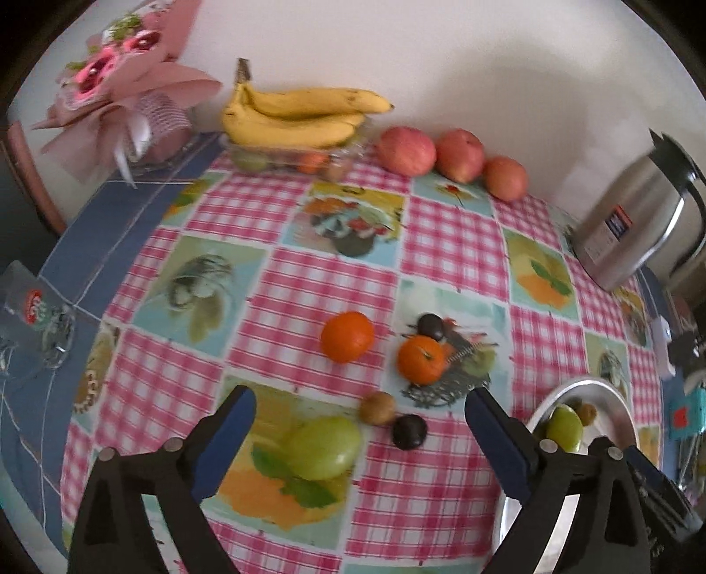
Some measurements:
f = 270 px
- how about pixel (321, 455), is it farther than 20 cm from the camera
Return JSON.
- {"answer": false}
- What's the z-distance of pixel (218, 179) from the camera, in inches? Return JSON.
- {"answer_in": 12.7}
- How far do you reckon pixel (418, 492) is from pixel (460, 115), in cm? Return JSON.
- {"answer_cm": 45.9}
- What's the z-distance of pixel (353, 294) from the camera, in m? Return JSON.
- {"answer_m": 0.241}
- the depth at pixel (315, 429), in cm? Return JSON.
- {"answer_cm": 15.0}
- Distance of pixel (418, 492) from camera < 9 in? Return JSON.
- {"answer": true}
